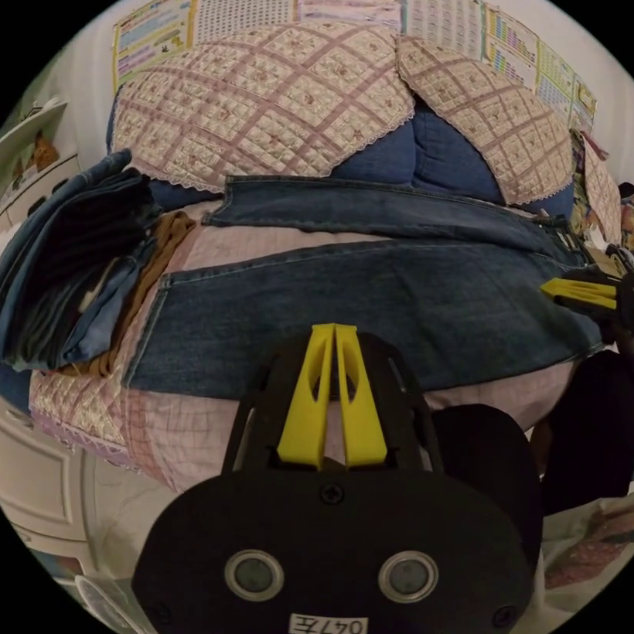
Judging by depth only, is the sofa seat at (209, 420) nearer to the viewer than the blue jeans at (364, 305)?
yep
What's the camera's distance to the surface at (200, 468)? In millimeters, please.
It's 263 millimeters away.
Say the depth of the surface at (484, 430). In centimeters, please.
20.8 centimeters or so.
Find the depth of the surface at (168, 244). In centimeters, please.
I'd say 63.6 centimeters.
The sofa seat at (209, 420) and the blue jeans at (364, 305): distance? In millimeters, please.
Just about 364 millimeters.
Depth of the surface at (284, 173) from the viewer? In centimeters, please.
77.8 centimeters.
